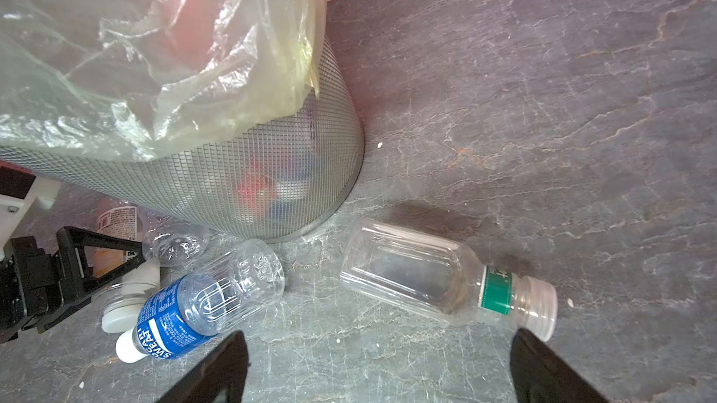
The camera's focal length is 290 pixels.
Sweeping your eyes across from the right edge, would the small Pocari Sweat bottle at <200, 307> be seen before or after the midpoint?
After

After a top-bottom mirror of this image, would the small Pocari Sweat bottle at <200, 307> sit in the left or right half?
Left

